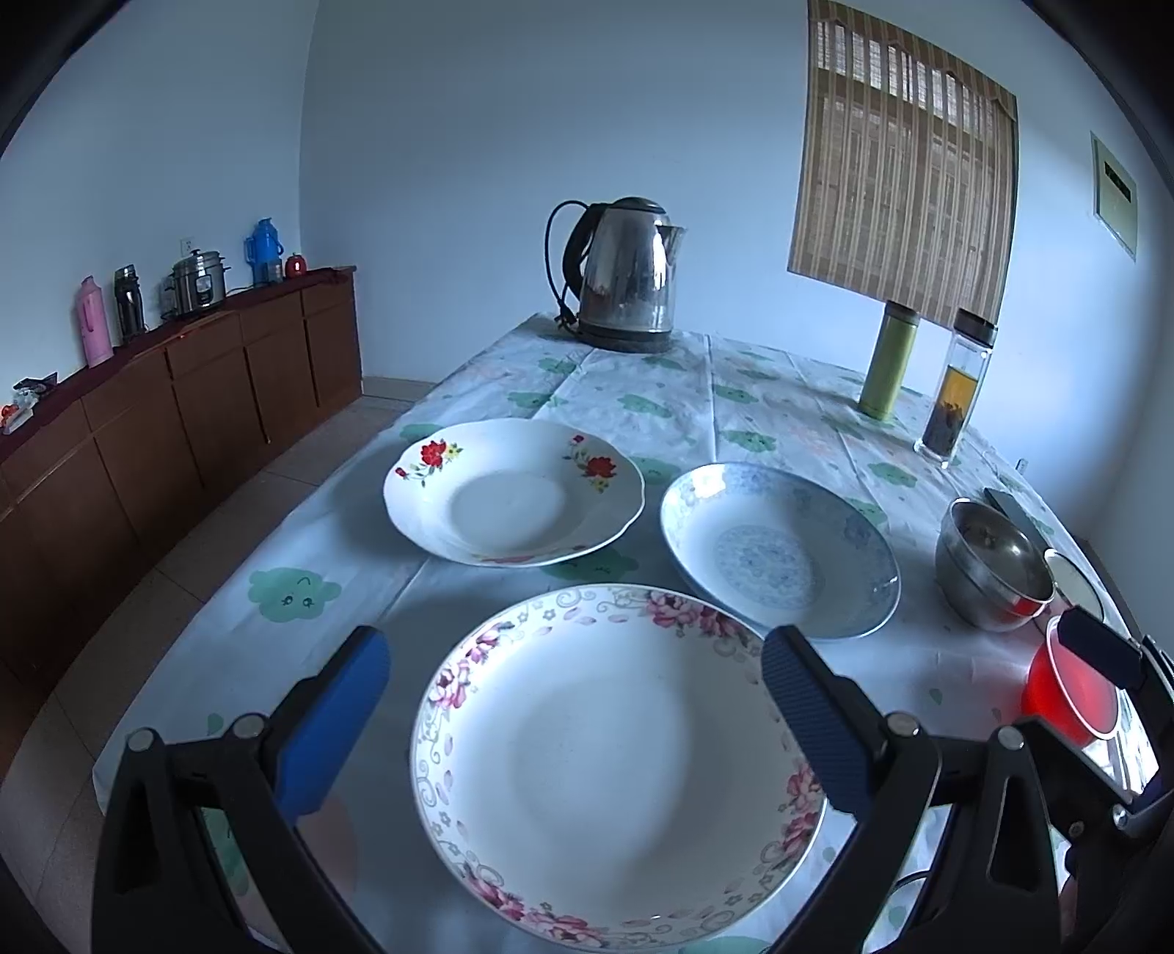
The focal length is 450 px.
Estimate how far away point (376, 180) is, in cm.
168.1
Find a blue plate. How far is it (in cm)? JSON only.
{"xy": [764, 541], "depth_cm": 30.6}
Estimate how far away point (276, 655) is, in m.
0.197
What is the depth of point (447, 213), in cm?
174.8
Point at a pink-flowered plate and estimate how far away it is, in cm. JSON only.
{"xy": [609, 770], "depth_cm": 17.1}
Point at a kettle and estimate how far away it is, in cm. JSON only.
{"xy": [629, 243], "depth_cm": 59.7}
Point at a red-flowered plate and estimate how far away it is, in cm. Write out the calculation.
Pixel: (507, 492)
Edges: (384, 492), (643, 492)
Apparent size = 643 - 384 = 259 px
Physical size ≈ 17.6 cm
Depth = focal length × physical size / apparent size = 450 × 17.6 / 259 = 30.6 cm
